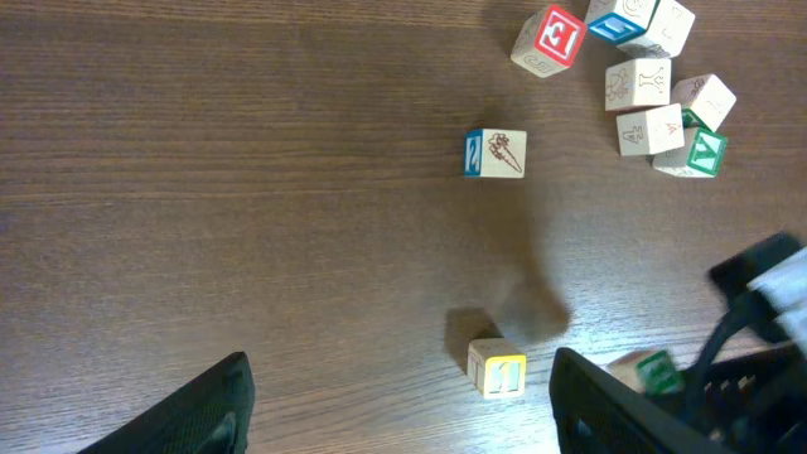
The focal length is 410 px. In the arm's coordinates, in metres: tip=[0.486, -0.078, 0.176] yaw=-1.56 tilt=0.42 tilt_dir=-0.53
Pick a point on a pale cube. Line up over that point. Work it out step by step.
Pale cube: pixel (637, 80)
Spot straight below the gripper: (341, 251)
Error right in the image ≈ 0.195 m
Error up in the image ≈ 0.117 m
Image right, in the arm's axes = (cos(yaw), sin(yaw)) = (cos(-1.56), sin(-1.56)) = (0.011, -1.000)
Image up, in the arm's axes = (-sin(yaw), cos(yaw)) = (1.000, 0.011)
Move = error right * image right + error up * image up = 0.195 * (0.011, -1.000) + 0.117 * (1.000, 0.011) = (0.119, -0.194) m
Target = tip + move = (0.486, -0.078) + (0.119, -0.194) = (0.605, -0.272) m
Length of the move = sqrt(0.119^2 + (-0.194)^2) = 0.228 m
Already lined up (within 0.02 m)? 0.228 >= 0.02, so no
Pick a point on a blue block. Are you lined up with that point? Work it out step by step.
Blue block: pixel (474, 136)
Spot straight below the gripper: (341, 251)
Error right in the image ≈ 0.084 m
Error up in the image ≈ 0.076 m
Image right, in the arm's axes = (cos(yaw), sin(yaw)) = (cos(-1.56), sin(-1.56)) = (0.011, -1.000)
Image up, in the arm's axes = (-sin(yaw), cos(yaw)) = (1.000, 0.011)
Move = error right * image right + error up * image up = 0.084 * (0.011, -1.000) + 0.076 * (1.000, 0.011) = (0.077, -0.083) m
Target = tip + move = (0.486, -0.078) + (0.077, -0.083) = (0.563, -0.161) m
Length of the move = sqrt(0.077^2 + (-0.083)^2) = 0.113 m
Lined up (within 0.02 m)? 0.113 >= 0.02, so no
